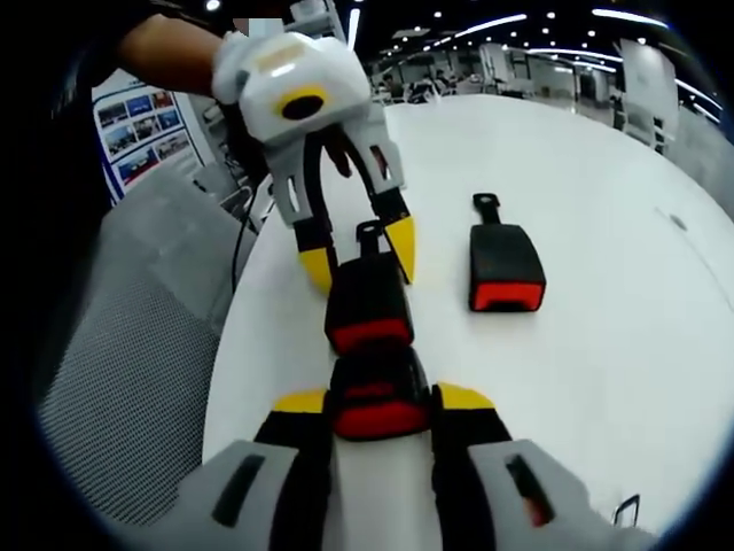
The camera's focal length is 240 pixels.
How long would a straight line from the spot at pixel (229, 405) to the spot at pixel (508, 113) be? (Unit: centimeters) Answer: Straight line: 99.2 centimeters.
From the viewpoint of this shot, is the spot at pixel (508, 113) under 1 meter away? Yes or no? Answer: Yes
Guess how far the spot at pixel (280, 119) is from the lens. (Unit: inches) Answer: The depth is 4.0 inches.
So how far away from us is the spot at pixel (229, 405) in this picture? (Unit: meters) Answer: Somewhere near 0.143 meters.
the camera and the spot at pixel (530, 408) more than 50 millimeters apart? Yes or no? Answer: Yes
